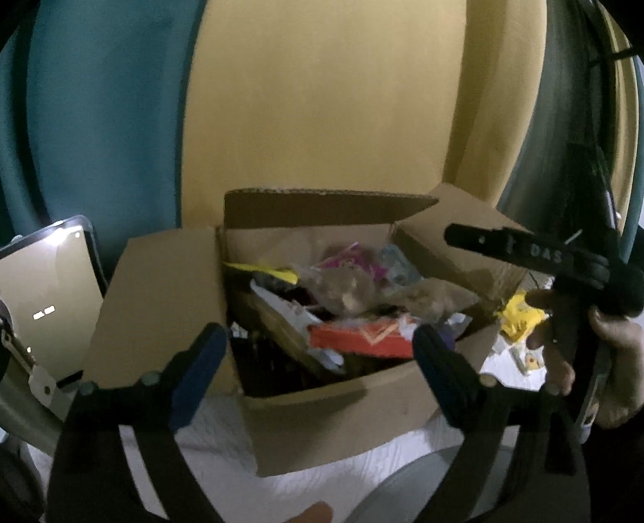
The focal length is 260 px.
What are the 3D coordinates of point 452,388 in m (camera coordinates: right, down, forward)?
(0.045, 0.044, 0.071)

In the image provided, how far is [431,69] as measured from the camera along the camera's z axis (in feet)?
0.79

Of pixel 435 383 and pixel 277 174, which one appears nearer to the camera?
pixel 435 383

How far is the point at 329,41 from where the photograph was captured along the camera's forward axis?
189 millimetres

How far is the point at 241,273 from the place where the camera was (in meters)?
0.27

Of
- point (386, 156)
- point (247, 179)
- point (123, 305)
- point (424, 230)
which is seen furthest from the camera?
point (424, 230)

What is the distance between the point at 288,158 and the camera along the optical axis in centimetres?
26.6

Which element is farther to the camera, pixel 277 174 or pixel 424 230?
pixel 424 230

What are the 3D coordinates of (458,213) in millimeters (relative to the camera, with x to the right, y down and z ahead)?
(200, -69, 327)

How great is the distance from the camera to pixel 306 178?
11.46 inches

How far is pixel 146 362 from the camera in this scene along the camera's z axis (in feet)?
0.41

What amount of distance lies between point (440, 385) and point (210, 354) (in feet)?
0.30

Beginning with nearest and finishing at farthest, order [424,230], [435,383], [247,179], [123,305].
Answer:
[435,383] → [123,305] → [247,179] → [424,230]

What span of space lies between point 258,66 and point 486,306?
354 mm

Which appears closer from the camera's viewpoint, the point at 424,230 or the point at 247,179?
the point at 247,179

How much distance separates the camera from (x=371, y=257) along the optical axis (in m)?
0.35

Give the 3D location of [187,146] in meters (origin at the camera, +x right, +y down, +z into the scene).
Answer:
(-0.138, -0.118, 0.215)

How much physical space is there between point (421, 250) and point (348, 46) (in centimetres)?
28.5

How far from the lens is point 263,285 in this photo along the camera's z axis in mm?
264

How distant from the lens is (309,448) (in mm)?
152

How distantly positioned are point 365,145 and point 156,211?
28.3 centimetres

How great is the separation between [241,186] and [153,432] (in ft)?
0.85

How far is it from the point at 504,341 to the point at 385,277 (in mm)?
256
